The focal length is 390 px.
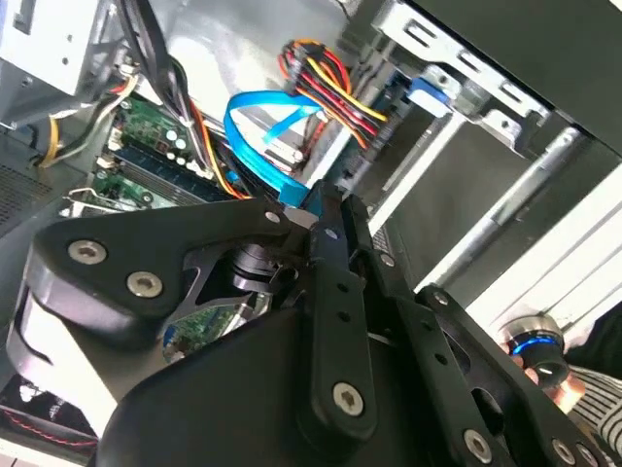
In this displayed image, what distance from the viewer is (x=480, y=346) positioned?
0.103 meters

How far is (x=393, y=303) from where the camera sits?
0.099m

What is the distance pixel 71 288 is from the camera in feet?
0.209

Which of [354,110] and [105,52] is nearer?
[354,110]

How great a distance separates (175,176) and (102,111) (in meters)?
0.078

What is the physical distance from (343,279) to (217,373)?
1.57 inches

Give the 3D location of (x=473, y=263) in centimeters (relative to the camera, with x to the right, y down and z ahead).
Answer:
(8.2, 1.6, 19.1)

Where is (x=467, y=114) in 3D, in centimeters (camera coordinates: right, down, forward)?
(7.1, -5.3, 17.2)

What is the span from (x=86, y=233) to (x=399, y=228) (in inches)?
10.82

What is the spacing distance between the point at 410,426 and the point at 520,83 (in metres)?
0.142

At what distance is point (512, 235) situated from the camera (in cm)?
18.1

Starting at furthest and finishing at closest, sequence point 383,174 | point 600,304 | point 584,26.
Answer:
point 600,304 → point 383,174 → point 584,26

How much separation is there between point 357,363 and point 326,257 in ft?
0.124

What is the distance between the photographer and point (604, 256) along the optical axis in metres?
0.389

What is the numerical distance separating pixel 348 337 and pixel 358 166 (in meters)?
0.127

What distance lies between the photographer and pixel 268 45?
303 millimetres

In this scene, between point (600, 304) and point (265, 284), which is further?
point (600, 304)

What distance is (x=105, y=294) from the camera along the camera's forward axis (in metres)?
0.064

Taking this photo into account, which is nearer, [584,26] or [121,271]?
[121,271]

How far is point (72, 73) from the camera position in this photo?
0.535 feet

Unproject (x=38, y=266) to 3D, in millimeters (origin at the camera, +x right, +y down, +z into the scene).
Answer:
(-46, 6, 65)

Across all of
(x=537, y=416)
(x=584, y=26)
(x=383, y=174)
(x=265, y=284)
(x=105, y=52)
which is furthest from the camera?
(x=105, y=52)

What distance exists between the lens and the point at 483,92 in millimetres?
165
